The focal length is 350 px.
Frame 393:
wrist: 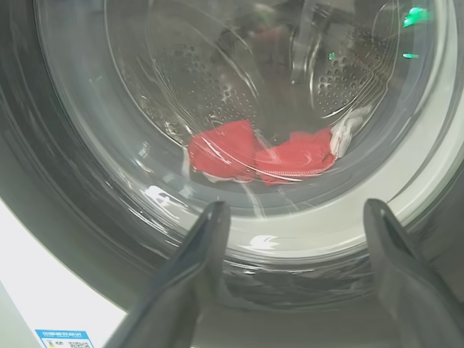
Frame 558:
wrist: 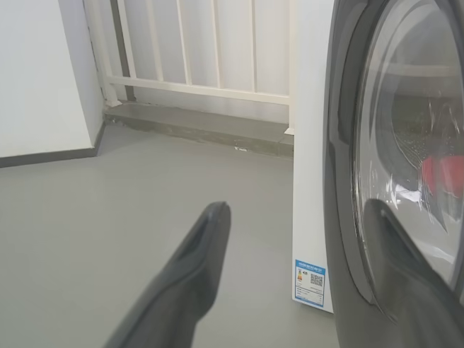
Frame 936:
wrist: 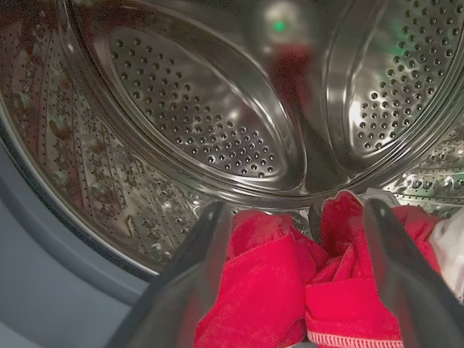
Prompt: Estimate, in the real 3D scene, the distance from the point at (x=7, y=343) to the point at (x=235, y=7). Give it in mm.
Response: 391

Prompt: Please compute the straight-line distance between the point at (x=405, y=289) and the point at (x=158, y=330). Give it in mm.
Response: 51

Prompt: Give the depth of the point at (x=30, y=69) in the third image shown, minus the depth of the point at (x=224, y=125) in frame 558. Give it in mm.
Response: -1350

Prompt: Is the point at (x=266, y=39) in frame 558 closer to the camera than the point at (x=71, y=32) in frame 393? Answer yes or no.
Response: no

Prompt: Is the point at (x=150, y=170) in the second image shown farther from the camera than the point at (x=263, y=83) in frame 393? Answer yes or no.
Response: yes

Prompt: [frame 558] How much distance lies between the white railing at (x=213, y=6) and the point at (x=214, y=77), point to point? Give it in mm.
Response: 308

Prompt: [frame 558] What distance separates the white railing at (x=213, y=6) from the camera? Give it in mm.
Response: 1550

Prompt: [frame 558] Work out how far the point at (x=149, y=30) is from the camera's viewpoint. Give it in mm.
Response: 1763

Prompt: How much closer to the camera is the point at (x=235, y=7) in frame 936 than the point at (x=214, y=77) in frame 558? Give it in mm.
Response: 1280

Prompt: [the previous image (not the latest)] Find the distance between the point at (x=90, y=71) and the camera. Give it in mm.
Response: 1819

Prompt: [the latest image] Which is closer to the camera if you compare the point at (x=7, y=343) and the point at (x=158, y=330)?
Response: point at (x=158, y=330)

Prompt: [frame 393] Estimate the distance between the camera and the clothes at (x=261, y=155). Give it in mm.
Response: 387

